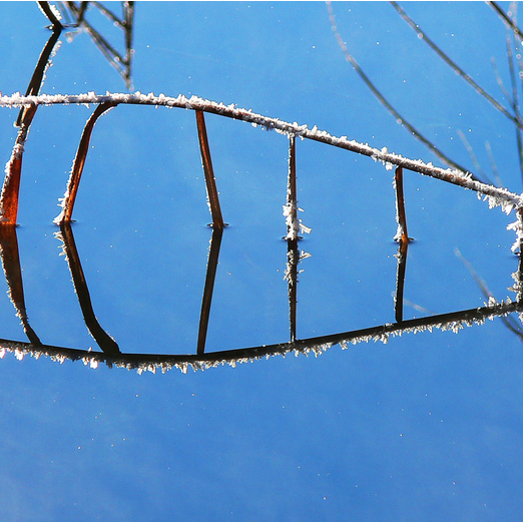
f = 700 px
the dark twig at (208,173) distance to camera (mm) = 322
